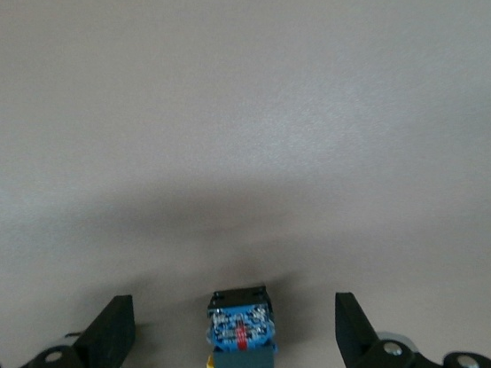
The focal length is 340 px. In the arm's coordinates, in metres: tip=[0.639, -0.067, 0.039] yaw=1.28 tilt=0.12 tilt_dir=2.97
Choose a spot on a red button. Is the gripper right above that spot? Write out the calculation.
Red button: at (240, 332)
Spot straight below the gripper: (240, 273)
Error right in the image ≈ 0.002 m
Error up in the image ≈ -0.023 m
Image right, in the arm's axes = (cos(yaw), sin(yaw)) = (cos(1.28), sin(1.28)) = (0.287, 0.958)
Image up, in the arm's axes = (-sin(yaw), cos(yaw)) = (-0.958, 0.287)
Move = error right · image right + error up · image up = 0.002 · (0.287, 0.958) + (-0.023) · (-0.958, 0.287) = (0.023, -0.005) m
New position = tip + move = (0.639, -0.067) + (0.023, -0.005) = (0.662, -0.072) m
Distance to move = √(0.023² + (-0.005)²) = 0.024 m
Lined up (within 0.02 m)? 0.024 ≥ 0.02, so no
